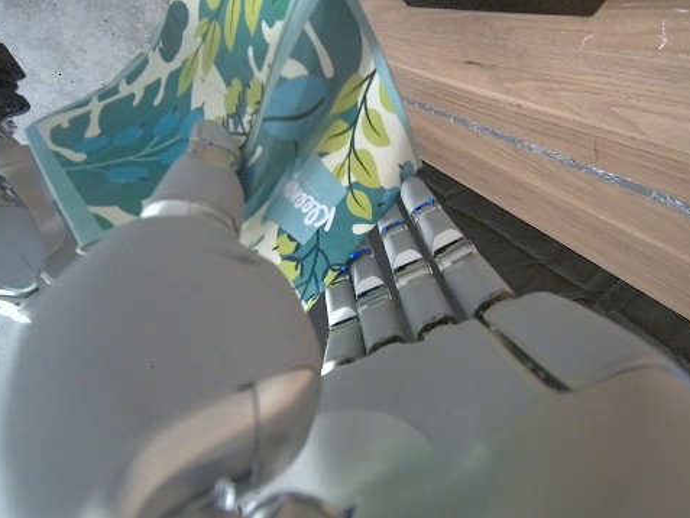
The point at (541, 274) and the point at (113, 75) differ in depth, and the closer of them is the point at (541, 274).
The depth of the point at (535, 171) is 46.1 cm.
Comparing the point at (647, 239) and the point at (97, 20), the more distant object is the point at (97, 20).
From the look of it, the point at (605, 291) is 51.3 cm from the camera.
The point at (535, 171) and the point at (25, 48) are 95.9 cm apart.
The point at (25, 48) has a depth from the camera of 70.4 cm.
